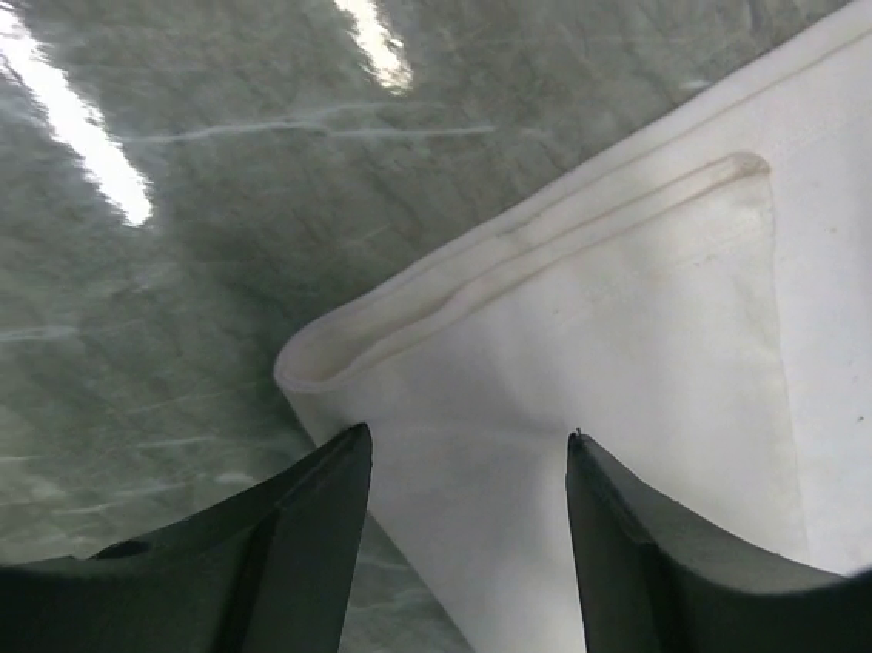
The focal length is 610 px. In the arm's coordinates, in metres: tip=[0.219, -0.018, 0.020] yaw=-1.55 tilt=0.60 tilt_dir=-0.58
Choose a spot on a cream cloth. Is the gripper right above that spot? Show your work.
Cream cloth: at (775, 353)
Going straight down, the gripper lands at: (452, 422)
Offset right in the picture ≈ 0.101 m
Offset up in the picture ≈ 0.008 m
Picture right, in the arm's axes = (cos(yaw), sin(yaw)) = (cos(-1.55), sin(-1.55)) = (0.021, -1.000)
Picture up, in the arm's axes = (-sin(yaw), cos(yaw)) = (1.000, 0.021)
Move = offset right × picture right + offset up × picture up = 0.101 × (0.021, -1.000) + 0.008 × (1.000, 0.021) = (0.010, -0.101) m
New position = tip + move = (0.219, -0.018) + (0.010, -0.101) = (0.229, -0.119) m
Length of the move = √(0.010² + (-0.101)²) = 0.101 m
Lined up (within 0.02 m)? 0.101 ≥ 0.02, so no
